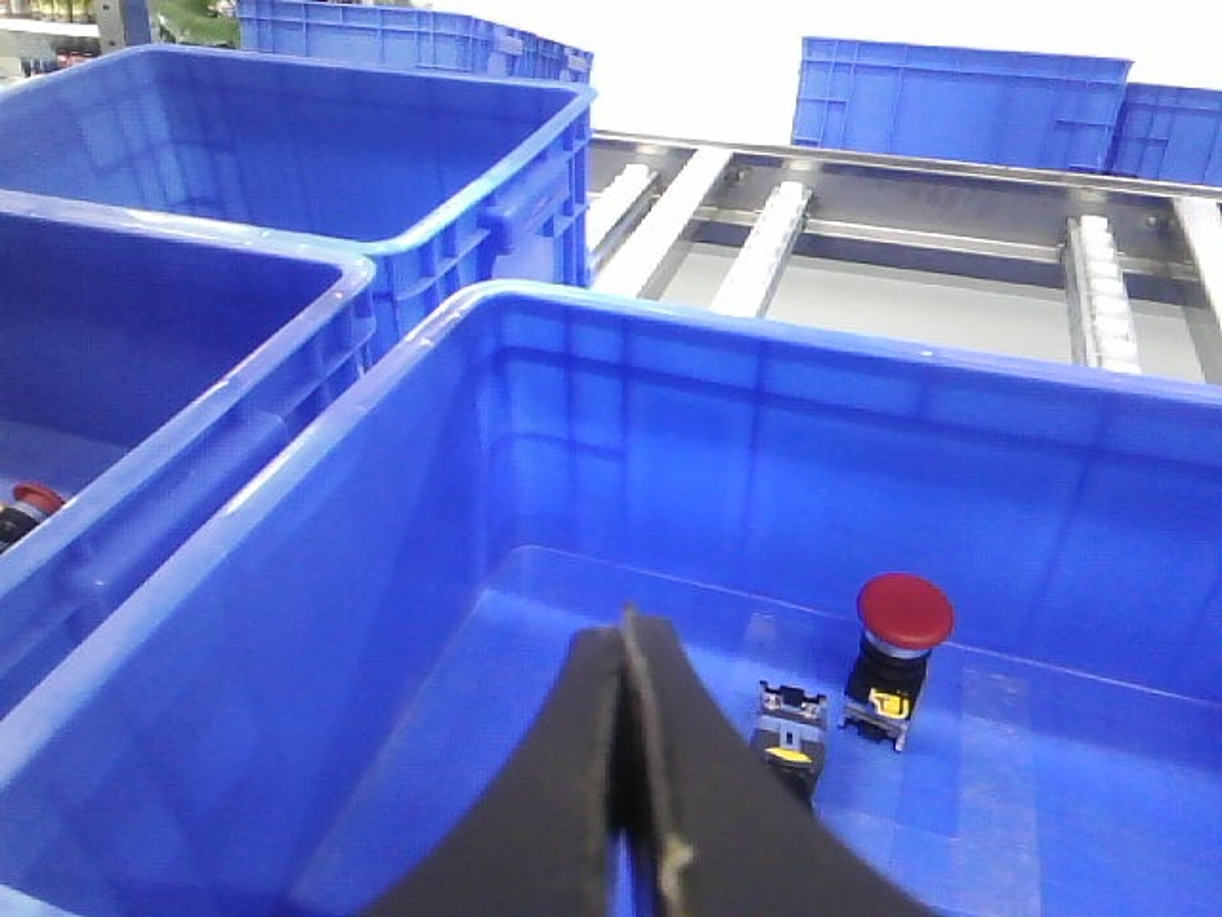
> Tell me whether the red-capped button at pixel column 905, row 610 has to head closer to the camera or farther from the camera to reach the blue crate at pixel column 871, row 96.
farther
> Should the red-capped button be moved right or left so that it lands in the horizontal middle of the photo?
left
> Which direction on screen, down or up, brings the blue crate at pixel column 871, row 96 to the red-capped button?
down
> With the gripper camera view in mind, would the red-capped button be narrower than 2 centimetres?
no
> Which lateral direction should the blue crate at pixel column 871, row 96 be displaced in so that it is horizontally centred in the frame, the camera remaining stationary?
left
